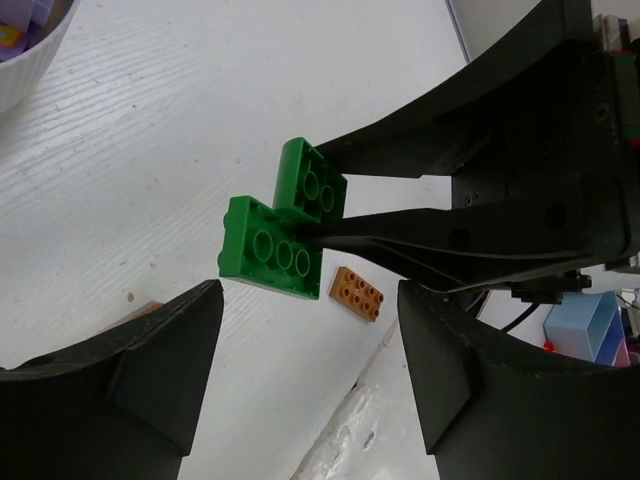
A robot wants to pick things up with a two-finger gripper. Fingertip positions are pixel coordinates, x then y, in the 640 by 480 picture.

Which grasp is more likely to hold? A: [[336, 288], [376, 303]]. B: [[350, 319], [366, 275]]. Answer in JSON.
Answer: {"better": "B", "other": "too_narrow"}

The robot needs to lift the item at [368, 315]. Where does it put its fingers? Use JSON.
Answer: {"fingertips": [[348, 320], [365, 271]]}

